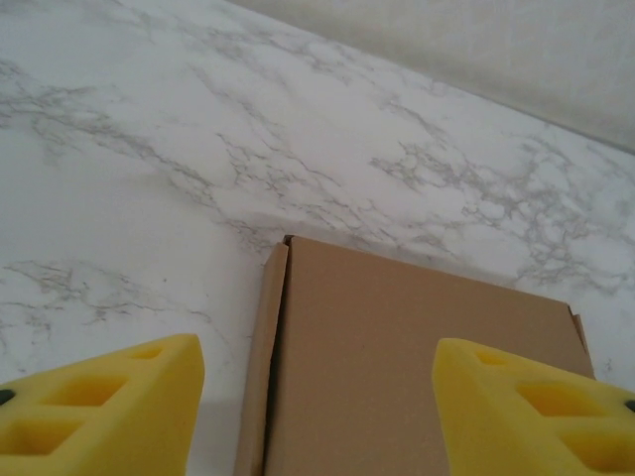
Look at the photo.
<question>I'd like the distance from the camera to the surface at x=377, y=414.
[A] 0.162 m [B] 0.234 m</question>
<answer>B</answer>
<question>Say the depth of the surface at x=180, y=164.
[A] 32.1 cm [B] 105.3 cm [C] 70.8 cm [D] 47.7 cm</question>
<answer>A</answer>
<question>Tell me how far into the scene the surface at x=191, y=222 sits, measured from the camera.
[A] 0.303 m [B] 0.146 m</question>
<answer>A</answer>
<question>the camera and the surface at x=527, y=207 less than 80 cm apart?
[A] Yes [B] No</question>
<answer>A</answer>
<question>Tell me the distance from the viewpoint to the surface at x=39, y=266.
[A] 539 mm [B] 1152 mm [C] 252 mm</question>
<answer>C</answer>
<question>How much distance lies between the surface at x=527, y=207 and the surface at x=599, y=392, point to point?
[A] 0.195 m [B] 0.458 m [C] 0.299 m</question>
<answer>B</answer>
